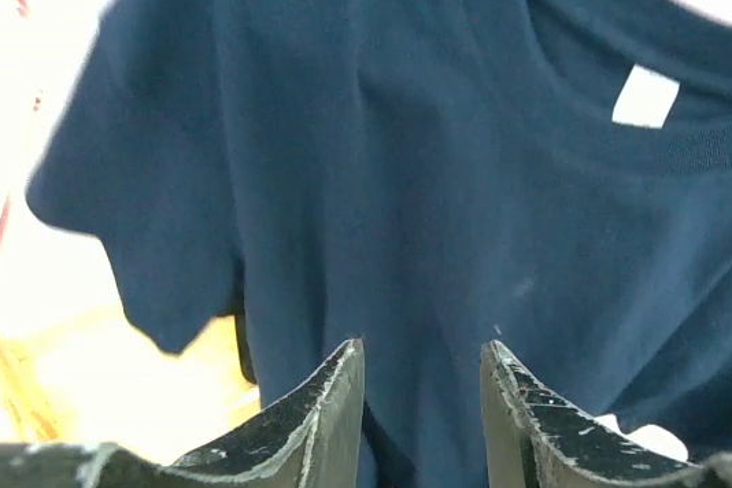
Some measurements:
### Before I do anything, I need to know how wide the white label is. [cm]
2.3 cm

